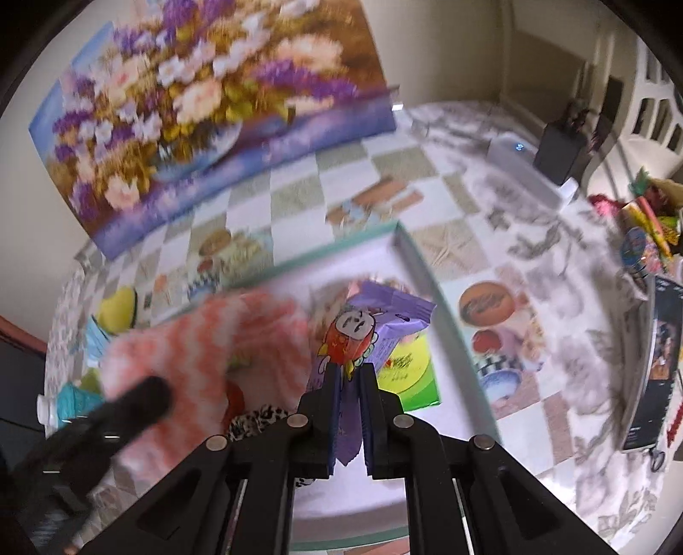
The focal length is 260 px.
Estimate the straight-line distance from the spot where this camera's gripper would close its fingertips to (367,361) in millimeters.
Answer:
14

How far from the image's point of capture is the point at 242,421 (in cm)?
17.7

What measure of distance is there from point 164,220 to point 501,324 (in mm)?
487

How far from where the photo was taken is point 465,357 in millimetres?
165

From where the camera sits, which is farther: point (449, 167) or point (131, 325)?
point (131, 325)

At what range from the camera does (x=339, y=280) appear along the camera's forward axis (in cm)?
23.3

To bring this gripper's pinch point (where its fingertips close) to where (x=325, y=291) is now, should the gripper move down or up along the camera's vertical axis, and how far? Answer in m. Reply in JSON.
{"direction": "up", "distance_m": 0.044}

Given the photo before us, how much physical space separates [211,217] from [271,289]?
176mm

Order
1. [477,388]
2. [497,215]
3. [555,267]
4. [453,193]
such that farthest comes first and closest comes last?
[453,193] > [497,215] > [555,267] > [477,388]

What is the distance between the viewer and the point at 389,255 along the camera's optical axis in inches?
9.13

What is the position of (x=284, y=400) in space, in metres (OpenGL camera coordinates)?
(-0.049, -0.079, -0.195)

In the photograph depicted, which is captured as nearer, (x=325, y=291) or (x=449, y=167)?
(x=325, y=291)

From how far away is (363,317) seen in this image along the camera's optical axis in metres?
0.132

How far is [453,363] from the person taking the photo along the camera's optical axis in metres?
0.180

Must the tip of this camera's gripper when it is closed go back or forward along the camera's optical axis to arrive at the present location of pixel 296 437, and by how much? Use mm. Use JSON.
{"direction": "back", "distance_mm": 58}

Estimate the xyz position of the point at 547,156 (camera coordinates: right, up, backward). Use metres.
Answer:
(0.207, 0.149, -0.179)

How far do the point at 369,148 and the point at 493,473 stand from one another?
348mm

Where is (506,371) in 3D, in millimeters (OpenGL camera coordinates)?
(126, -55, -173)

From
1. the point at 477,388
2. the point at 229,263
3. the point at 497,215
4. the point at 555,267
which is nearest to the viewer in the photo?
the point at 477,388

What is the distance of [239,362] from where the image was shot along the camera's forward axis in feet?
0.716

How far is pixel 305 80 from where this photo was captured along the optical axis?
24.0 cm

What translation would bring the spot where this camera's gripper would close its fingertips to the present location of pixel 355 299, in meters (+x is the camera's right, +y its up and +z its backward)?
(0.004, 0.037, -0.025)

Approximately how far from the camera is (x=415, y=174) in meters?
0.264

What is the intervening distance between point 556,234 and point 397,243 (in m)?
0.176

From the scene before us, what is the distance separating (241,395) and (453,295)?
201 mm

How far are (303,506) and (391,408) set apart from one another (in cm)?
15.6

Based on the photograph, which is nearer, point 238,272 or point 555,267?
point 555,267
